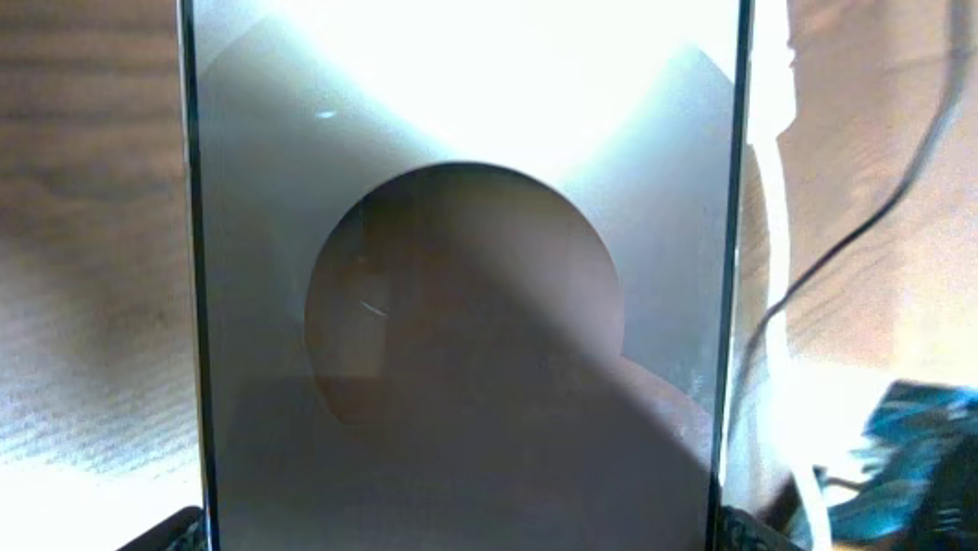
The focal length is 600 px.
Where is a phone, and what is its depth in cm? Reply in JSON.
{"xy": [465, 157], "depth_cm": 8.2}
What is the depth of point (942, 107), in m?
0.656
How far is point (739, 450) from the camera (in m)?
0.470
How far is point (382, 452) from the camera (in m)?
0.090
